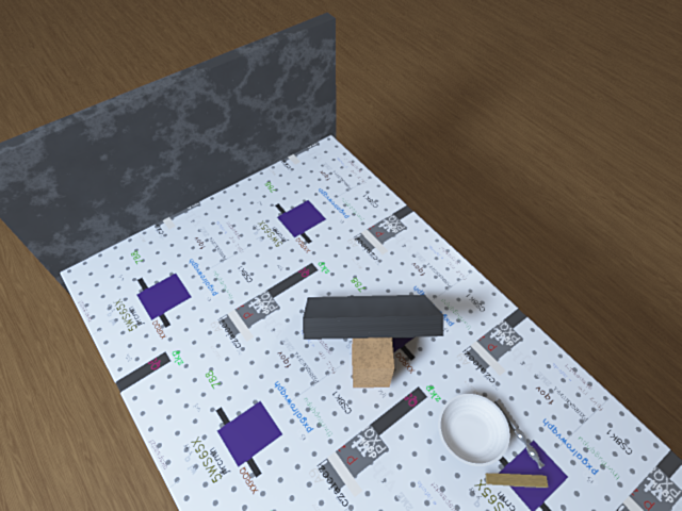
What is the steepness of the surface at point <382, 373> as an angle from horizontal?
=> 89°
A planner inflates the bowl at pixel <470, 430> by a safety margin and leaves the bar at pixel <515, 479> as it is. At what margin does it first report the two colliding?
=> 1.2 cm
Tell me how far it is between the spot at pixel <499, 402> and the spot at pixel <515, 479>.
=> 8.8 cm
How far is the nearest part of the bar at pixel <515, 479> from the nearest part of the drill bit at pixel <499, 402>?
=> 0.8 cm
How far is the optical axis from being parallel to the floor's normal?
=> 35°
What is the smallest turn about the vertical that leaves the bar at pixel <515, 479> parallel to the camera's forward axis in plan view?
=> 88°
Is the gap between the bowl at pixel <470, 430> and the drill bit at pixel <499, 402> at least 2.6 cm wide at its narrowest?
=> No
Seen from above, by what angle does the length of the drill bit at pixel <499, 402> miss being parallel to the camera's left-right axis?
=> 64°
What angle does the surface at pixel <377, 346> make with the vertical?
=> 90°
